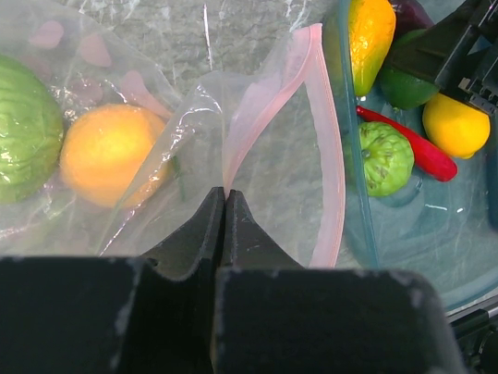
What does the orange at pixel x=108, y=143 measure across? 5.5 cm.
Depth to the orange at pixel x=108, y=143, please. 24.6 cm.
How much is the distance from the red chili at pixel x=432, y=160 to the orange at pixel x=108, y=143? 34.9 cm.
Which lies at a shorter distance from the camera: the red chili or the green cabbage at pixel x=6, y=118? The green cabbage.
